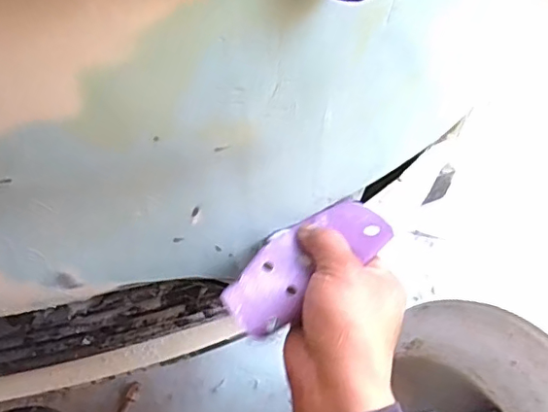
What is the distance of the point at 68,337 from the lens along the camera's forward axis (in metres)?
0.446

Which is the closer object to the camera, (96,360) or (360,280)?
(360,280)

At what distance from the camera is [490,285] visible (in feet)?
3.004

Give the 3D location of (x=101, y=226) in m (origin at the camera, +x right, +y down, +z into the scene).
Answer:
(-0.109, 0.013, 0.336)

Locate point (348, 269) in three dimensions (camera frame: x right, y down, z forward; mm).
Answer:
(49, 42, 369)

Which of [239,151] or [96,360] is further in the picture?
[96,360]

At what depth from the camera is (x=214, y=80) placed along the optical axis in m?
0.275

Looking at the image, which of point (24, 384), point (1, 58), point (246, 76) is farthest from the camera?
point (24, 384)

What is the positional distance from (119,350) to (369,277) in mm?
263

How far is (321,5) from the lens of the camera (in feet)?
0.912

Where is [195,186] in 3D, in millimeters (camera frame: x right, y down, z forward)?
(-49, -13, 341)

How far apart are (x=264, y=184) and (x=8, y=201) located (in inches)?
6.34

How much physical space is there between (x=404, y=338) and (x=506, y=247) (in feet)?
1.067

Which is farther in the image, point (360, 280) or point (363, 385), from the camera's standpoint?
point (360, 280)

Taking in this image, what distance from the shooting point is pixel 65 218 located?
318mm

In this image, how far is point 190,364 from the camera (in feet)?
2.705

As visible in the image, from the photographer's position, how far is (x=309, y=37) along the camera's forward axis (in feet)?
0.952

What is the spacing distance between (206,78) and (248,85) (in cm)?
2.6

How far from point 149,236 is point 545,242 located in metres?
0.790

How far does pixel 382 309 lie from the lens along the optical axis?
36.7 cm

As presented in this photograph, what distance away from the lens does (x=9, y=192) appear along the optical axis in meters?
0.285

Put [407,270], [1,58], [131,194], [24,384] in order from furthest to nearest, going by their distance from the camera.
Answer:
[407,270] → [24,384] → [131,194] → [1,58]

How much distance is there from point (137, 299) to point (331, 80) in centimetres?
23.3
